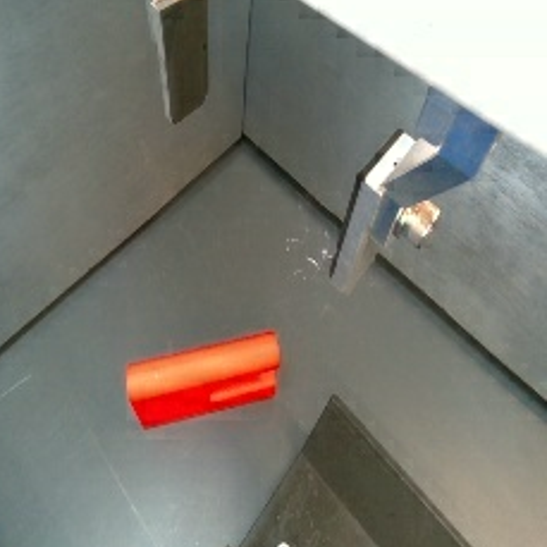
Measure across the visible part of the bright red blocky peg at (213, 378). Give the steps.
True span ≈ 9.9 cm
Opposite edges: (127, 399), (278, 363)
Span in pixels = √((278 - 127)² + (399 - 363)²) = 155 px
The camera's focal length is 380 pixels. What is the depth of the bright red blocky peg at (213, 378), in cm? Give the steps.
Distance = focal length · true span / span in pixels = 380 · 9.9 / 155 = 24.3 cm
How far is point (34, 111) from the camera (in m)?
0.303
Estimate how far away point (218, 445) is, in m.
0.271
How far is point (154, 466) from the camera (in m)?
0.265
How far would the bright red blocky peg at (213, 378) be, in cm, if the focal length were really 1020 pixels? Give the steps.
Distance = focal length · true span / span in pixels = 1020 · 9.9 / 155 = 65.1 cm
